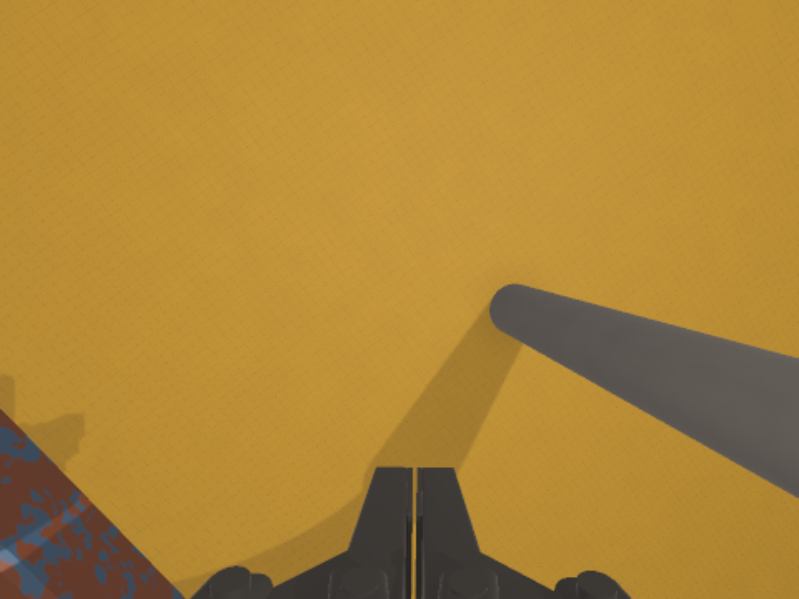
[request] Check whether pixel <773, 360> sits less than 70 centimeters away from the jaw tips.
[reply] yes
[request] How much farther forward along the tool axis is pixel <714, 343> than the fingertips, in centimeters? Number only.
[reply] 32.9
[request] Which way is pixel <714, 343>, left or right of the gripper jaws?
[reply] right
